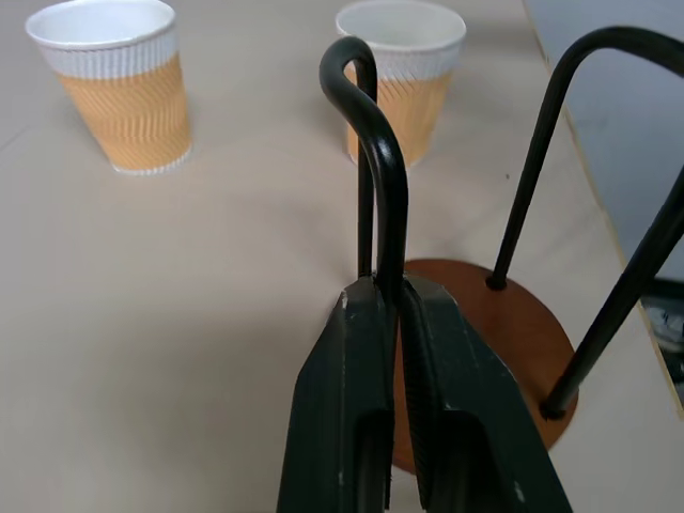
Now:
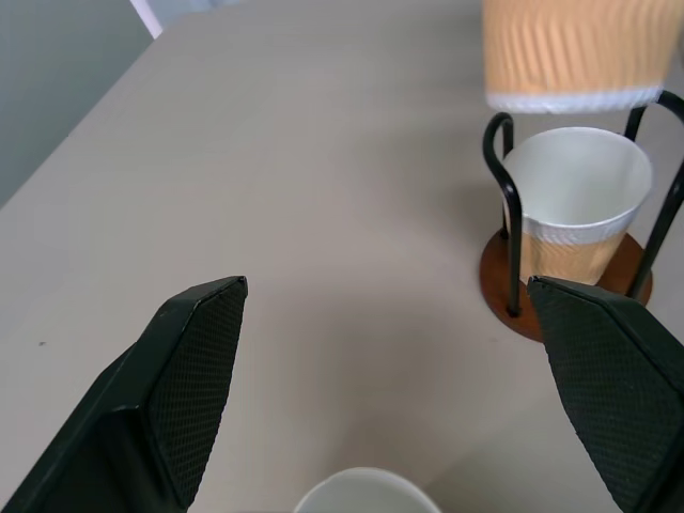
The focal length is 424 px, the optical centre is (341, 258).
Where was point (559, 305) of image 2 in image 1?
on the gripper
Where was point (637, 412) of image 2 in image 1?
on the gripper
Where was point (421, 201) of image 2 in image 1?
[249, 218]
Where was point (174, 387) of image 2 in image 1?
on the gripper
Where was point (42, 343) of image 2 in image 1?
out of view
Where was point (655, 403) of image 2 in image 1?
on the gripper
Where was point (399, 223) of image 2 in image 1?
[209, 247]
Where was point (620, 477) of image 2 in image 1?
on the gripper
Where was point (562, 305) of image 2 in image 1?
on the gripper
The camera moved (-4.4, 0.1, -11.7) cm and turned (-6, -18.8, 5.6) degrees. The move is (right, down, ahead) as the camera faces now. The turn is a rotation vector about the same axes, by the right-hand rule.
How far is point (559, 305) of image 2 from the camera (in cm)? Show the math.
In image 1: it moves with the camera, so can't triangulate
Depth by eye ≈ 9.1 cm
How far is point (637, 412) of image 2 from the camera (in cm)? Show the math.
In image 1: it moves with the camera, so can't triangulate
Depth by eye ≈ 6.6 cm
